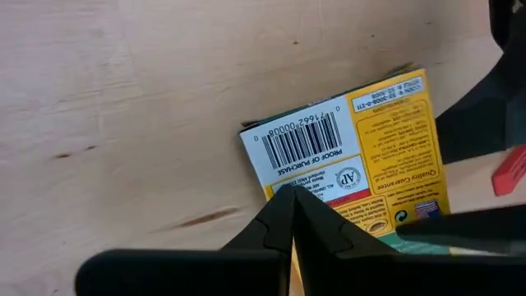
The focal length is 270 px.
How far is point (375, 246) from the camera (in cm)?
6.0
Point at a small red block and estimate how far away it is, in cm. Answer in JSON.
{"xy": [508, 173], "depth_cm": 20.9}
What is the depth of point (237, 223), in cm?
11.1
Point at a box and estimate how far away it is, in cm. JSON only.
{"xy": [349, 146], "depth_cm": 9.8}
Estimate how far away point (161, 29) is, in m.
0.09
